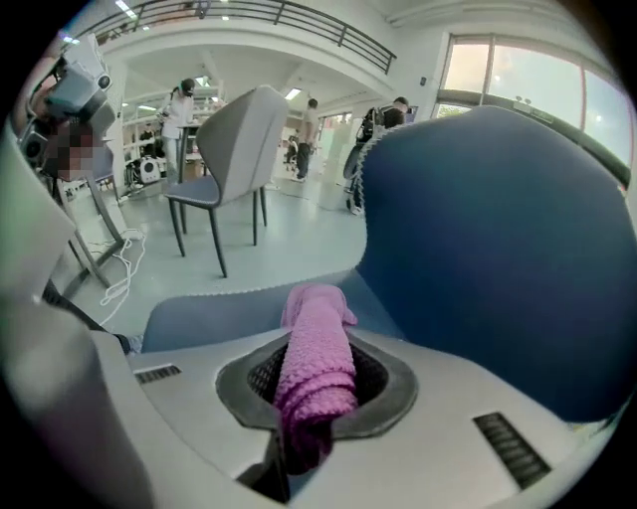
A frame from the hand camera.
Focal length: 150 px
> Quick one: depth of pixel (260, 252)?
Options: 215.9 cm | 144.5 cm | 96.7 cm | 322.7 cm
96.7 cm
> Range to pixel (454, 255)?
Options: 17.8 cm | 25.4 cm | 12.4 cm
12.4 cm
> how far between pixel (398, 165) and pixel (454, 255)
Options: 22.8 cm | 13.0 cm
13.0 cm
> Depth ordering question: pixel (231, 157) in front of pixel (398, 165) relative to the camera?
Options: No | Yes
No
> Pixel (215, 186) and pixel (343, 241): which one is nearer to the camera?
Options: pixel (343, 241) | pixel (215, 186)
pixel (215, 186)
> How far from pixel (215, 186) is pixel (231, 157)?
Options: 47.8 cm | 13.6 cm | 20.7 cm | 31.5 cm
31.5 cm
